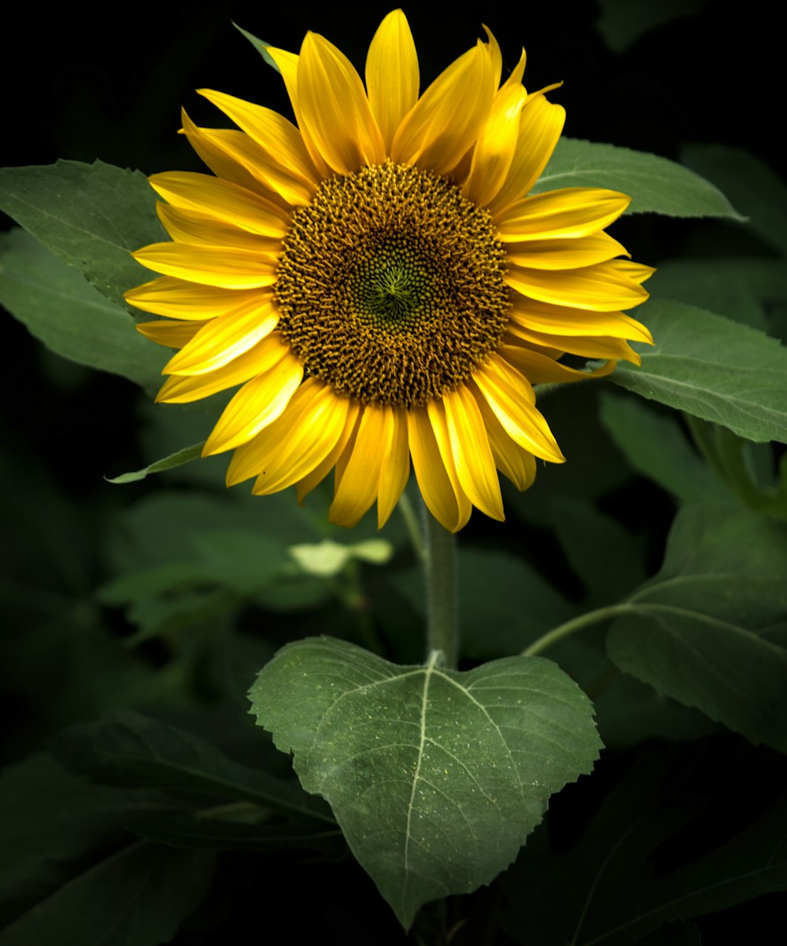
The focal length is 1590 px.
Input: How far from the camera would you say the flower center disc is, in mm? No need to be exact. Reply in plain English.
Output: In this image, the depth of the flower center disc is roughly 493 millimeters.
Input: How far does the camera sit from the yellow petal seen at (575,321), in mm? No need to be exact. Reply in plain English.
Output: The estimated depth of the yellow petal seen at (575,321) from the camera is 476 millimeters.
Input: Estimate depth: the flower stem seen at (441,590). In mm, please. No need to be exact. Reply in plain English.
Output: The flower stem seen at (441,590) has a depth from the camera of 554 millimeters.
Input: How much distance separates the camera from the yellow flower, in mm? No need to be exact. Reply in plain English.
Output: The photo places the yellow flower at a depth of 496 millimeters.
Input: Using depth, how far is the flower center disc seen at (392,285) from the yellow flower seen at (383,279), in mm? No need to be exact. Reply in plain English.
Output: The distance of the flower center disc seen at (392,285) from the yellow flower seen at (383,279) is about 5 millimeters.
